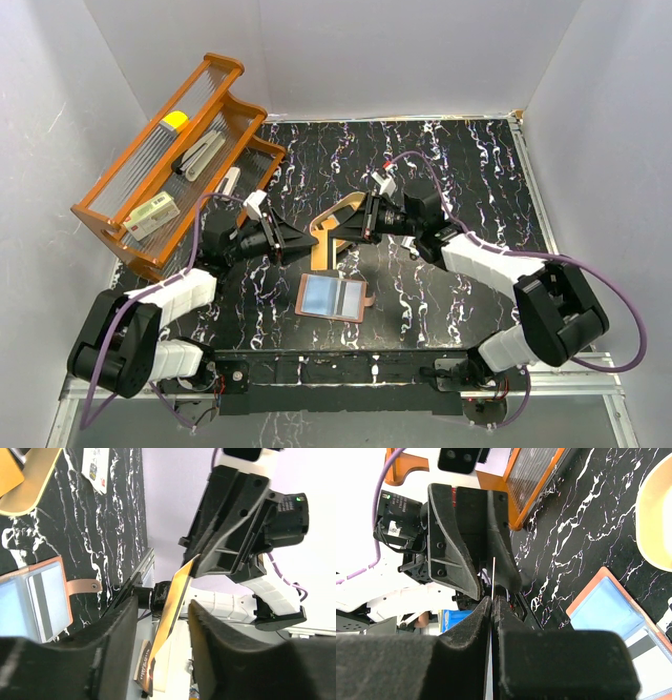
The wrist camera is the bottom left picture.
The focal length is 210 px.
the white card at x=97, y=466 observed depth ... 357 millimeters
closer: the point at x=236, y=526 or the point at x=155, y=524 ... The point at x=236, y=526
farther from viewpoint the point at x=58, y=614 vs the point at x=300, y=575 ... The point at x=300, y=575
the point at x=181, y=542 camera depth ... 246 millimeters
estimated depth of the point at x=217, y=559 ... 207 millimeters
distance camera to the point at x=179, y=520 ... 740 millimeters
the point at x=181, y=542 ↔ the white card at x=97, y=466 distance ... 232 millimeters
